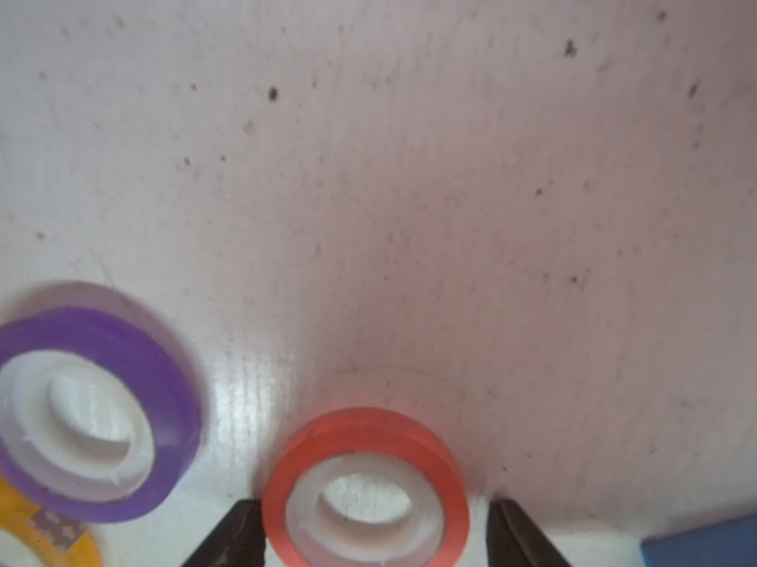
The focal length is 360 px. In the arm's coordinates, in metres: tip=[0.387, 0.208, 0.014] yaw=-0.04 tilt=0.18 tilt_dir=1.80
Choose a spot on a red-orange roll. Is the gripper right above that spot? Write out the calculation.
Red-orange roll: at (364, 431)
Going straight down, the gripper lands at: (389, 515)
Gap right in the picture ≈ -0.006 m
Gap up in the picture ≈ 0.029 m
Picture right, in the arm's axes = (cos(yaw), sin(yaw)) = (cos(-0.04), sin(-0.04)) = (0.999, -0.040)
Picture up, in the arm's axes = (-sin(yaw), cos(yaw)) = (0.040, 0.999)
Move = gap right · picture right + gap up · picture up = -0.006 · (0.999, -0.040) + 0.029 · (0.040, 0.999) = (-0.005, 0.029) m
Target = tip + move = (0.387, 0.208) + (-0.005, 0.029) = (0.382, 0.237) m
Length of the move = √((-0.005)² + 0.029²) = 0.029 m
Lined up (within 0.02 m)? 0.029 ≥ 0.02, so no
